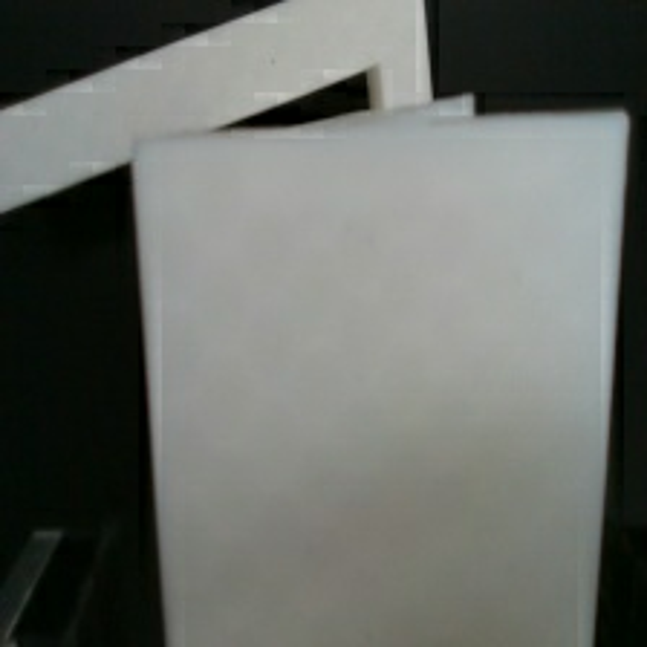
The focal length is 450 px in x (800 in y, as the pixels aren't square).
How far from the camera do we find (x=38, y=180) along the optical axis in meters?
0.178

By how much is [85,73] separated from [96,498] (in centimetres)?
11.4

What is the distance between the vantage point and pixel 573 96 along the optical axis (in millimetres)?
227

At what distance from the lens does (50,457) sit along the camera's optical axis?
0.222m

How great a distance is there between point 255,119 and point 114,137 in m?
0.059

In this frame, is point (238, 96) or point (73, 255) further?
point (73, 255)

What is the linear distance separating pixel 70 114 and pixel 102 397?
80 mm

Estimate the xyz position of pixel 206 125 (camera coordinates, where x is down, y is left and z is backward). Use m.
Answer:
(-0.043, 0.048, -0.182)

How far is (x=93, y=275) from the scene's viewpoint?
0.700 feet

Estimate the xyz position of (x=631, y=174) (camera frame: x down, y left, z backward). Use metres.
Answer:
(-0.042, -0.156, -0.236)

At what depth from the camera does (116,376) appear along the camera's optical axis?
0.221 meters

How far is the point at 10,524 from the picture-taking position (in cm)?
22.4

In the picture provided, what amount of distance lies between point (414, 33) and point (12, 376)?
0.204m

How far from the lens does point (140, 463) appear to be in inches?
8.97

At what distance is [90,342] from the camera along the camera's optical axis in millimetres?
217

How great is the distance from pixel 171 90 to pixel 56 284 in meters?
0.084

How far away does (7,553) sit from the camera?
0.226m

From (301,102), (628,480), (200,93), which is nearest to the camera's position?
(200,93)

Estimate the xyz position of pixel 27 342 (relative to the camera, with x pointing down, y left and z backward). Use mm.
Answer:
(6, 141, -214)

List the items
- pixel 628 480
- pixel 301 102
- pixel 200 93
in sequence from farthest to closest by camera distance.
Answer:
1. pixel 628 480
2. pixel 301 102
3. pixel 200 93

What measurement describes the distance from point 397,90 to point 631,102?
0.422ft

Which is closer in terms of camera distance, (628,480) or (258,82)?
(258,82)

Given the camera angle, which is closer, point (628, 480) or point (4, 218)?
point (4, 218)
